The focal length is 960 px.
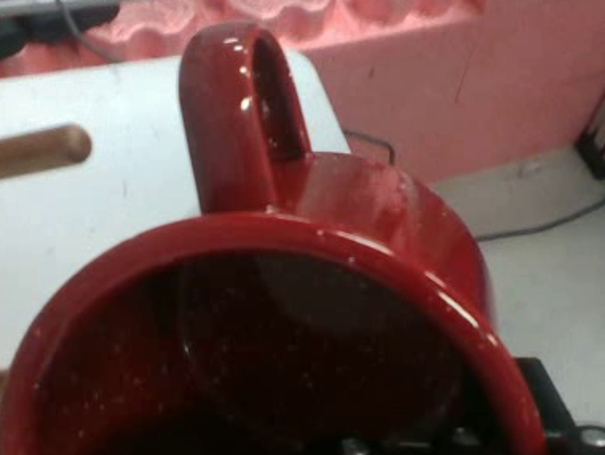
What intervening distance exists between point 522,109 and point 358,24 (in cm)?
34.9

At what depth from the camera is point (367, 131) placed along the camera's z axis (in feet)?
4.01

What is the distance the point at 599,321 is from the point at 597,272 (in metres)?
0.08

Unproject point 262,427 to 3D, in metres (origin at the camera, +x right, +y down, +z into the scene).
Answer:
(-0.009, 0.044, 0.211)

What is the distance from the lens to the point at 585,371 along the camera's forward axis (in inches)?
49.02

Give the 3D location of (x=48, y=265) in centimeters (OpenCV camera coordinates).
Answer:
(-14.6, 2.2, 56.4)

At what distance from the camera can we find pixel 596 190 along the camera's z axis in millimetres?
1435

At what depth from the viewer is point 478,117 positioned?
1.30 m

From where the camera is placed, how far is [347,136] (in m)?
1.21

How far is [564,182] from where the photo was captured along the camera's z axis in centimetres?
143.4

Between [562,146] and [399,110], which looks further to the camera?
[562,146]

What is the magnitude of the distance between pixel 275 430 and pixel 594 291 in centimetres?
118.3

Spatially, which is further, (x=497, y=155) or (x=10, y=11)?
(x=497, y=155)

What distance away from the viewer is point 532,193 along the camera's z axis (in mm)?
1412

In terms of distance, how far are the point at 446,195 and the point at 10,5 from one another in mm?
737

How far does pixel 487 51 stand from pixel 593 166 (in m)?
0.36

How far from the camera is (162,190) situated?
601mm

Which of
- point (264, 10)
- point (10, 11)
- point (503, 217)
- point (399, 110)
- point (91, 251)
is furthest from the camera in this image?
point (503, 217)

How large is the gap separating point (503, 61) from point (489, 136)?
0.16 metres

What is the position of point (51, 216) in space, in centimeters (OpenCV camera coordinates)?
(-15.0, -0.7, 58.7)

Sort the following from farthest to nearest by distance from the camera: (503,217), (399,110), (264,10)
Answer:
1. (503,217)
2. (399,110)
3. (264,10)

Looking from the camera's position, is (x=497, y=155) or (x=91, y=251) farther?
(x=497, y=155)

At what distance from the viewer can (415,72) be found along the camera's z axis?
3.818 ft
